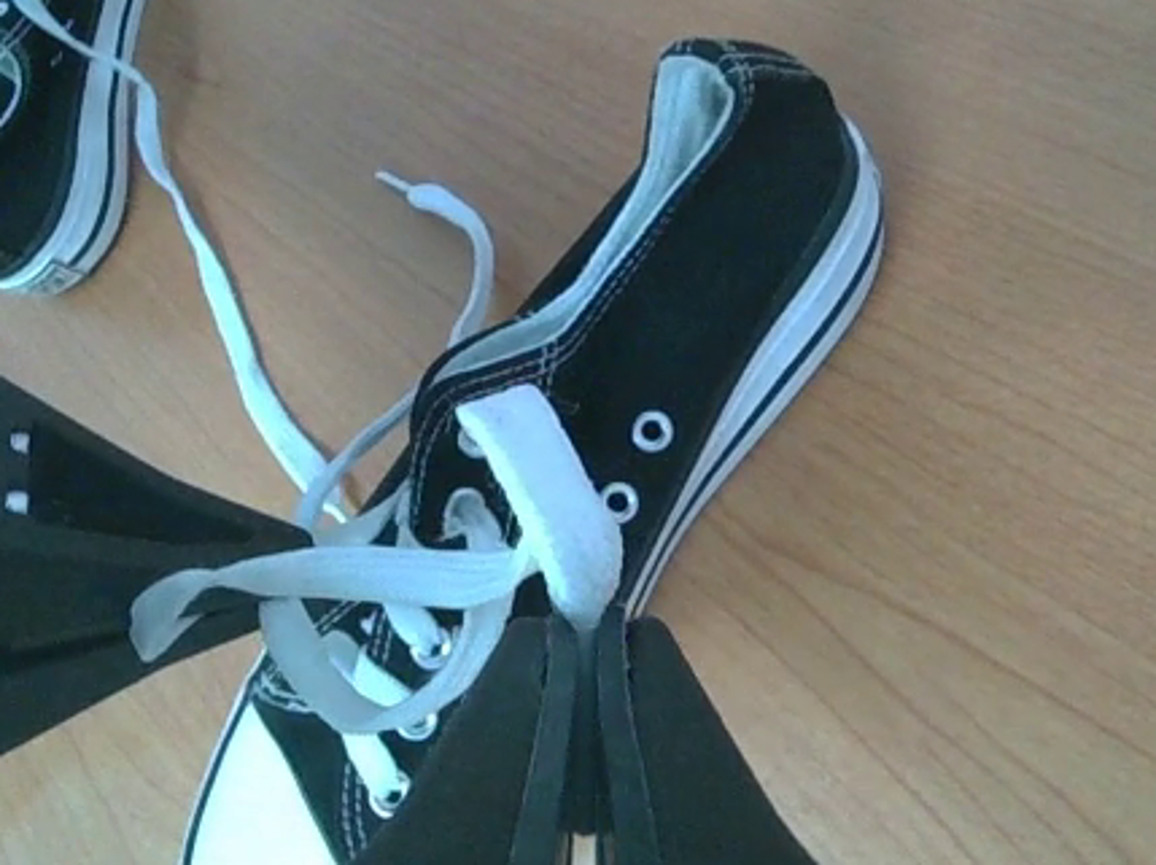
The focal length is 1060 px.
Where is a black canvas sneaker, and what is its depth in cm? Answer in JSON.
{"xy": [389, 596], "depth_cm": 18.9}
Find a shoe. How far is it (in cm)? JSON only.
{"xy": [22, 206], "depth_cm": 39.2}
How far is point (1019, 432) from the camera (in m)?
0.229
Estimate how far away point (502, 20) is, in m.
0.353
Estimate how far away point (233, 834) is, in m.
0.251
